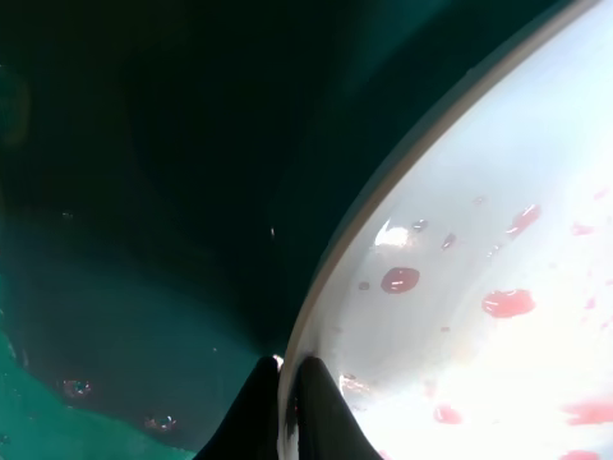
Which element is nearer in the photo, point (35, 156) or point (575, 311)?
point (35, 156)

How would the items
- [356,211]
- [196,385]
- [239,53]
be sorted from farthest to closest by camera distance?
[196,385] > [356,211] > [239,53]

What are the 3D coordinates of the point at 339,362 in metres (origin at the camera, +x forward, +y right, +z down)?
(0.104, 0.008, 0.033)

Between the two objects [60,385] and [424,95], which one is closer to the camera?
[424,95]

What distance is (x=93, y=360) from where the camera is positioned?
99 millimetres

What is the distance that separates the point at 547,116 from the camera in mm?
80

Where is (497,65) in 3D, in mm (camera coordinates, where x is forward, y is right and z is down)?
(73, 33, -28)

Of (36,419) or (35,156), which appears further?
(36,419)

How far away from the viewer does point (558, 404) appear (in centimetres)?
13.1

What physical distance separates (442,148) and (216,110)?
43 mm

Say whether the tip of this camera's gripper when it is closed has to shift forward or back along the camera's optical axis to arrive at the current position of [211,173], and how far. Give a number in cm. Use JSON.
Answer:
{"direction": "back", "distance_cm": 2.1}

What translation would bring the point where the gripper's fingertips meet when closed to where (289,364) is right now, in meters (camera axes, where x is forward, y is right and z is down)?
(0.001, 0.001, -0.003)

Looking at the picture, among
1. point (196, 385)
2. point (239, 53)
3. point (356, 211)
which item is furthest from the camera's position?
point (196, 385)

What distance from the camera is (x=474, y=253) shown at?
9.4 centimetres

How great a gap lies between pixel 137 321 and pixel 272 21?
2.72 inches

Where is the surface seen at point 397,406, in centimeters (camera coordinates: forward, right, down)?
(11.6, 2.5, 4.9)

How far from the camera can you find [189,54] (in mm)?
62

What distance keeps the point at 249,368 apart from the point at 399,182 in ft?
0.196

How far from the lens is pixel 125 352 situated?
98 mm

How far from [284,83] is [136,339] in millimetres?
68

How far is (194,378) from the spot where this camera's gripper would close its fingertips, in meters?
0.027

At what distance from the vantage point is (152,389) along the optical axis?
107 millimetres

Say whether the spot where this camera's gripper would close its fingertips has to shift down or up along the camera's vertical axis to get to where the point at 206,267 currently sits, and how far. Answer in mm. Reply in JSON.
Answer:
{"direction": "up", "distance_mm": 26}

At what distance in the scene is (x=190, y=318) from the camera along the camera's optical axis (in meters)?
0.094

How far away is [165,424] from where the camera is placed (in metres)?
0.117

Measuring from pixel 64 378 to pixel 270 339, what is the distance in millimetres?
54
